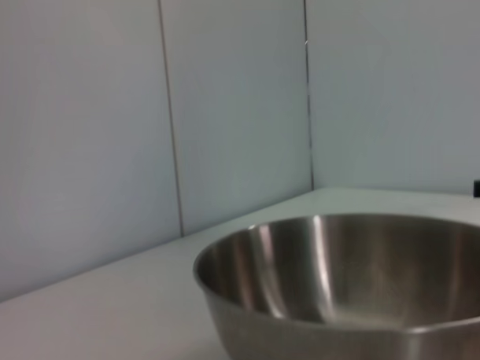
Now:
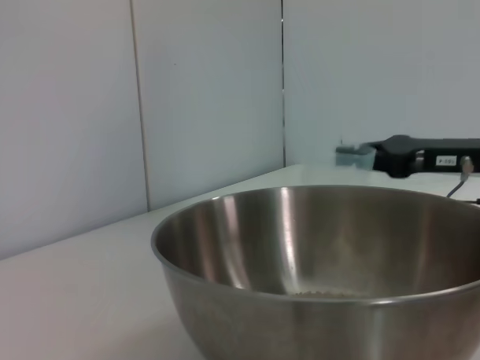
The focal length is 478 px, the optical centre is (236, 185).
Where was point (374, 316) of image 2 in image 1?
[409, 343]
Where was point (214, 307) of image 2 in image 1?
[257, 335]
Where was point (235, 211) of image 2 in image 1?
[270, 239]
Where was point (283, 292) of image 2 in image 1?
[320, 318]
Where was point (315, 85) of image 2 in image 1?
[342, 109]
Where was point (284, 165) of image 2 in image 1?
[312, 187]
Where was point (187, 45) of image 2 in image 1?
[217, 77]
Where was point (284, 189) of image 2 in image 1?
[316, 217]
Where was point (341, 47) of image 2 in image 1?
[366, 72]
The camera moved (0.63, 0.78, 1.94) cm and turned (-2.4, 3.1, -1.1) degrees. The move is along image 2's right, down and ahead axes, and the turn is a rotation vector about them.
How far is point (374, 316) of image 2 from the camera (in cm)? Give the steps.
Match in image 1: (409, 343)
Lens distortion: small
With the camera's turn undone = (409, 343) rotated by (2.4, -3.1, 1.1) degrees = (376, 321)
Parallax in y = 321 - 316 = 5 px, too small to triangulate
Depth by eye ~ 20.7 cm
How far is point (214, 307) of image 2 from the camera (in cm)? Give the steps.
Match in image 1: (257, 335)
Lens distortion: small
With the camera's turn undone = (257, 335) rotated by (2.4, -3.1, 1.1) degrees = (228, 313)
Parallax in x = 228 - 214 = 14 px
Pixels from centre = 228 - 236 = -8 px
Depth = (focal length * move right - pixels from centre * move ahead) / parallax = (478 * 0.63 - (-8) * 1.94) / 14 = (301.14 - (-15.52)) / 14 = 316.66 / 14 = 22.6 cm
